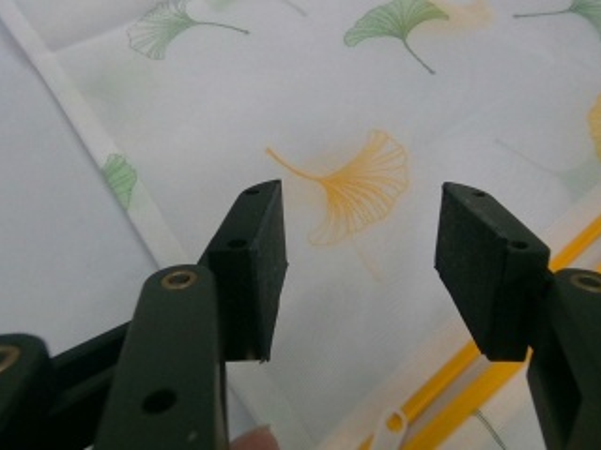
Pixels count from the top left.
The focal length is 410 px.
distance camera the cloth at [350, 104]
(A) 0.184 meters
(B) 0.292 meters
(A)
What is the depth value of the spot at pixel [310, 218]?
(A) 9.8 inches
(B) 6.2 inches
(B)
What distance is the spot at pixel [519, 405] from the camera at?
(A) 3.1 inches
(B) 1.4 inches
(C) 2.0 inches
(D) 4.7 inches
(D)
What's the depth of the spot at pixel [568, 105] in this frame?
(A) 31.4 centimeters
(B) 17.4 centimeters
(B)
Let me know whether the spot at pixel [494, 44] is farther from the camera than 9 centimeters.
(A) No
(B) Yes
(B)
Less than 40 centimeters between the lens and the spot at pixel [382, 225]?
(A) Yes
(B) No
(A)
